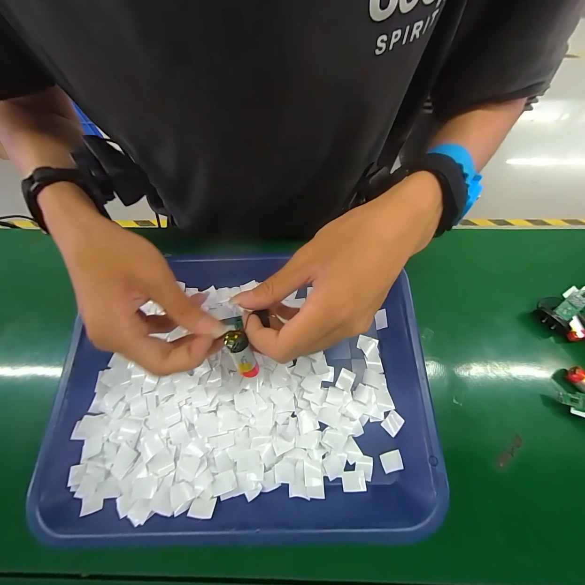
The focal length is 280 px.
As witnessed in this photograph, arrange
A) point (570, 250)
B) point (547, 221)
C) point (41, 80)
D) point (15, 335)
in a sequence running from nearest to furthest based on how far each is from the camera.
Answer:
point (41, 80)
point (15, 335)
point (570, 250)
point (547, 221)

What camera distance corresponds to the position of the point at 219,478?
0.241 m

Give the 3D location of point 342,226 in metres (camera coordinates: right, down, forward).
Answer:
(0.033, -0.044, 0.184)

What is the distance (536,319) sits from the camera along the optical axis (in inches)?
11.77

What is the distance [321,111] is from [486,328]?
273 millimetres

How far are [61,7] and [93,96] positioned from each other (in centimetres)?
5.8

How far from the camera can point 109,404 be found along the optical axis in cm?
26.9

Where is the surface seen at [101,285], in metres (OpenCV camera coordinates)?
(-0.121, -0.004, 0.175)

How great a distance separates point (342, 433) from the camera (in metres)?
0.260

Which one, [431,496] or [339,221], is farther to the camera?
[431,496]

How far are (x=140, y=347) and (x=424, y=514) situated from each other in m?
0.245

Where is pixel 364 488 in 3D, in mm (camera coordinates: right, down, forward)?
(63, 172, 244)

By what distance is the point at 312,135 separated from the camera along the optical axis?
207 mm

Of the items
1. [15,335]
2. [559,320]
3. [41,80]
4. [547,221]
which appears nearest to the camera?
[41,80]

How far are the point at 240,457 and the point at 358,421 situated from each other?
0.113 m

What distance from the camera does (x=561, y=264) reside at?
408 mm

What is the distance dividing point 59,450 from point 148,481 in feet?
0.274

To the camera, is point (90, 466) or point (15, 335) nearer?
point (90, 466)

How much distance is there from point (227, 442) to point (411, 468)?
0.163 m

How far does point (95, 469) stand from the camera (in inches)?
9.75

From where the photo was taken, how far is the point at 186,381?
270 millimetres

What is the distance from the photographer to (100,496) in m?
0.241
